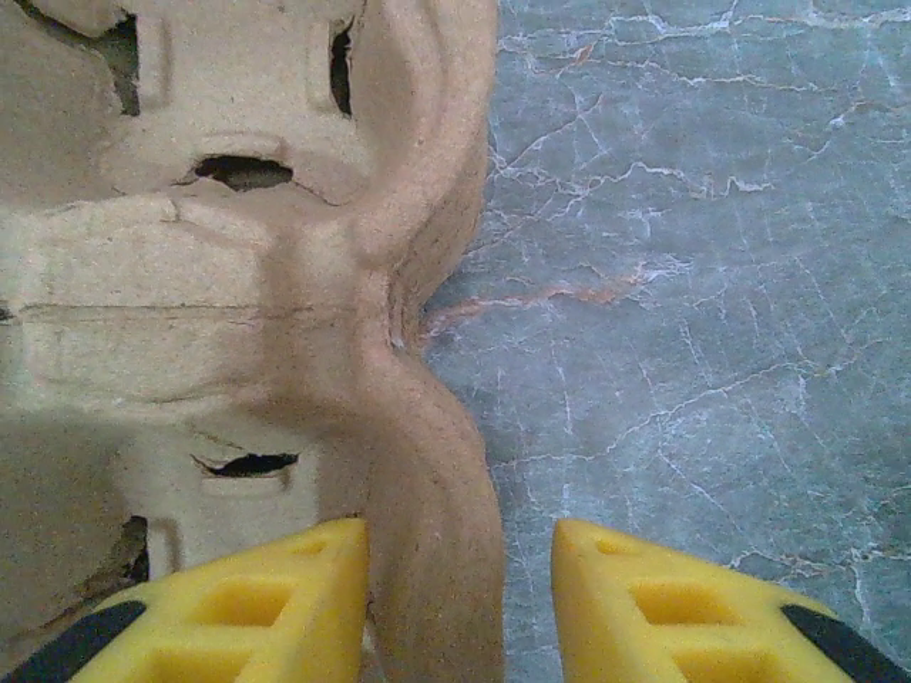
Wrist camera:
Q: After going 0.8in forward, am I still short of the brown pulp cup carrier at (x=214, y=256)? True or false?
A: False
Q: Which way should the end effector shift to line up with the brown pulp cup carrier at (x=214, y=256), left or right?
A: left
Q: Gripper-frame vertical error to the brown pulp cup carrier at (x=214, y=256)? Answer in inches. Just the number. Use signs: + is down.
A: -1.9
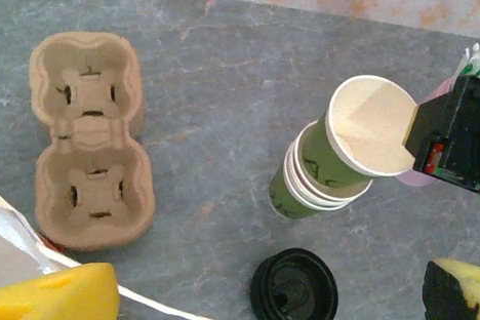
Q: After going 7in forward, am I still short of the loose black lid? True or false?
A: True
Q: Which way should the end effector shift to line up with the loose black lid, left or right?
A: right
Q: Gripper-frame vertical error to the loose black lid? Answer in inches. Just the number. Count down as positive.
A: +11.2
